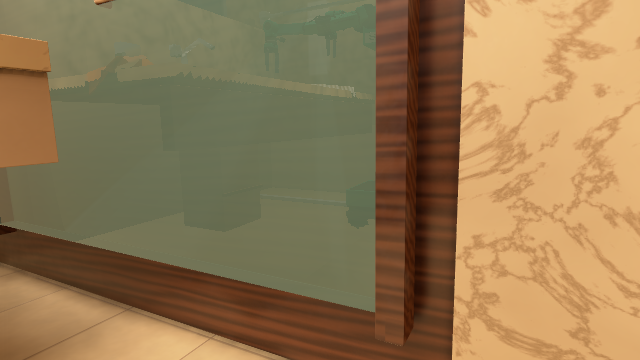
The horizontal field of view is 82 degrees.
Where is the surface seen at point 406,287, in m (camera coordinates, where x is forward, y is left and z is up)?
(0.729, -0.171, -0.212)

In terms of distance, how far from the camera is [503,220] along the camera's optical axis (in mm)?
692

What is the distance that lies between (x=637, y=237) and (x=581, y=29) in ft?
1.148

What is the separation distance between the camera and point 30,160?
0.877 meters

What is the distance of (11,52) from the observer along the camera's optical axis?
0.817 meters

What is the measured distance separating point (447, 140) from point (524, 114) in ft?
0.465

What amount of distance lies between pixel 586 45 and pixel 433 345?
0.648 m

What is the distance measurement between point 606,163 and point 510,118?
0.163 metres

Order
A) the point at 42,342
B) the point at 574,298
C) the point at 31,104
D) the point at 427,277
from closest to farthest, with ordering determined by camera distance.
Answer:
the point at 574,298 → the point at 427,277 → the point at 31,104 → the point at 42,342

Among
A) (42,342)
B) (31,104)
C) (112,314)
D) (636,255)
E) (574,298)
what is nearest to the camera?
(636,255)

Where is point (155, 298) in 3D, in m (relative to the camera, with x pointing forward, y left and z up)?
(1.266, 0.564, -0.407)

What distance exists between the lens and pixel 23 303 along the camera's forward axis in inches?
54.41

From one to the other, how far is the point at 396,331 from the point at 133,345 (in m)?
0.820

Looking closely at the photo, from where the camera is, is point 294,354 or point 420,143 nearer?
point 420,143

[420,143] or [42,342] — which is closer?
[420,143]

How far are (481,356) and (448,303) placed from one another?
0.379ft

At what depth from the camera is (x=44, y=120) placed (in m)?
0.898

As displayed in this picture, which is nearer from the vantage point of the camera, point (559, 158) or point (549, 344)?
point (559, 158)

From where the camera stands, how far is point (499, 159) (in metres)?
0.681

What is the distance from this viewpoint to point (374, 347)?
88.6cm

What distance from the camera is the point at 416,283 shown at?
81.2cm

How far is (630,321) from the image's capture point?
2.040ft

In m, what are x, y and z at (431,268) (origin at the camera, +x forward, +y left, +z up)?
(0.792, -0.239, -0.190)
